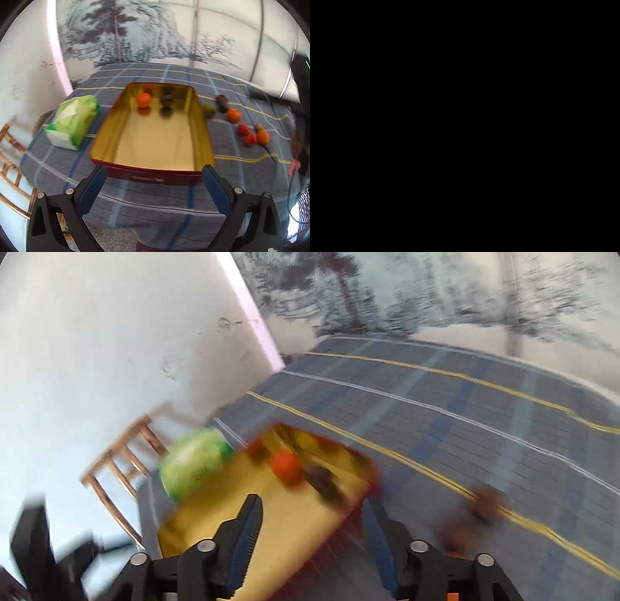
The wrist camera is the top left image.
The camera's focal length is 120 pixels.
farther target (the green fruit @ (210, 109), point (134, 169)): the green fruit @ (210, 109)
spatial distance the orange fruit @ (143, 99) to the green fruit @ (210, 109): 16 centimeters
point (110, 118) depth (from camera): 22 centimeters
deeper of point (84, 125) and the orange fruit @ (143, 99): the orange fruit @ (143, 99)
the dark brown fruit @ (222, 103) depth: 28 centimeters
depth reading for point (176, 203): 15 centimeters
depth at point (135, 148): 22 centimeters
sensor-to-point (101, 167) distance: 10 centimeters
